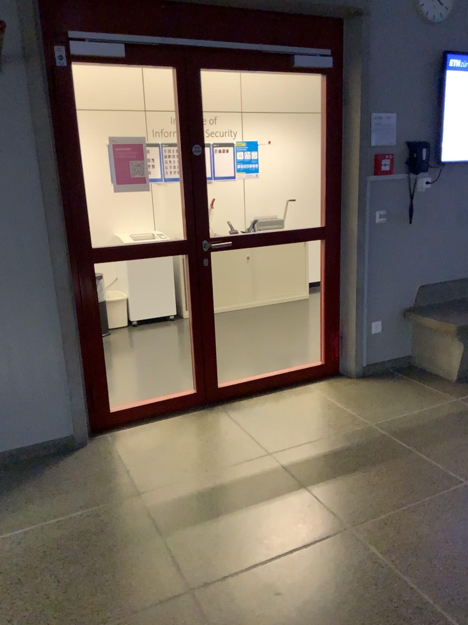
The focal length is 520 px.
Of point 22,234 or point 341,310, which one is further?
point 341,310

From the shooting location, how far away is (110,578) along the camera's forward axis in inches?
76.6

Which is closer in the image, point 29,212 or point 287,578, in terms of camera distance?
point 287,578

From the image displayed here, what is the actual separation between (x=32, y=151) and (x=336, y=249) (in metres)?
2.02

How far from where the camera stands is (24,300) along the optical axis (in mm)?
2686

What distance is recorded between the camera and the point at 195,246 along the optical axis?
316 cm

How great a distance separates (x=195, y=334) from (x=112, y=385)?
86 cm

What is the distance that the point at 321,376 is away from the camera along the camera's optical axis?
3766 mm

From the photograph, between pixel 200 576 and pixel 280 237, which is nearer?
pixel 200 576

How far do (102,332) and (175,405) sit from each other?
0.67 metres

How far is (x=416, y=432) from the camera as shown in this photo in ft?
9.62

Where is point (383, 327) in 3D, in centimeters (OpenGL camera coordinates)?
(111, -16, -383)

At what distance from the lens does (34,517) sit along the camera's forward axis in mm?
2314

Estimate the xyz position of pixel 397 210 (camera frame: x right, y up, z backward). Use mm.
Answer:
(1161, 675, -3648)

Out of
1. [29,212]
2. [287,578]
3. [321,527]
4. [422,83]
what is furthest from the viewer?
[422,83]

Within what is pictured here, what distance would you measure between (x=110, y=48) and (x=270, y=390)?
231 cm

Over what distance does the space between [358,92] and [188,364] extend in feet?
7.73

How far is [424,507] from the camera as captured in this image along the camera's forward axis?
7.49 ft

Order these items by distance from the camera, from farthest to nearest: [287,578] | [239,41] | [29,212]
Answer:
[239,41] > [29,212] > [287,578]

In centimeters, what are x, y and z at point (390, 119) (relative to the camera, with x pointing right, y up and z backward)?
(105, 125, -347)

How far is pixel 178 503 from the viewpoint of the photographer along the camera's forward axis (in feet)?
7.82

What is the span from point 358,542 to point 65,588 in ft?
3.75

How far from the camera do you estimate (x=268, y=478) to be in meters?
2.56
